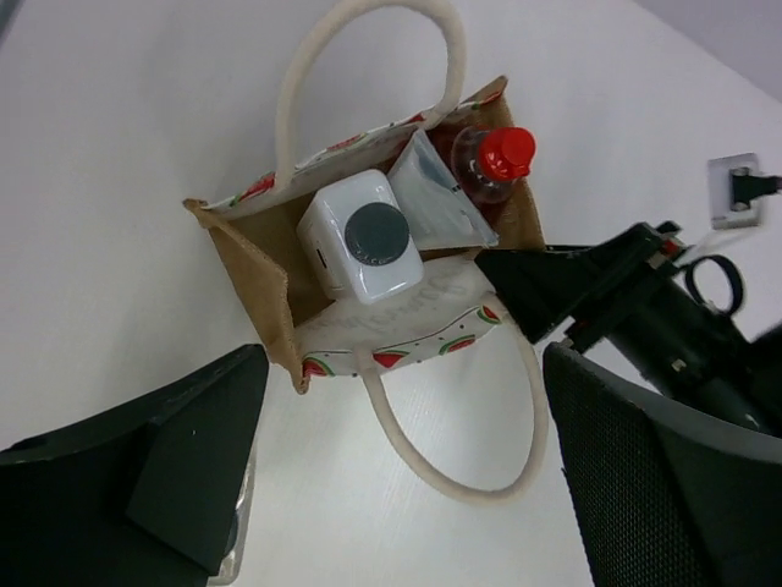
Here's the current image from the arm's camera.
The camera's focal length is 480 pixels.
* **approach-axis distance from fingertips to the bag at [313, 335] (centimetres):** 11.7
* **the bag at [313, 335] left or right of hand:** left
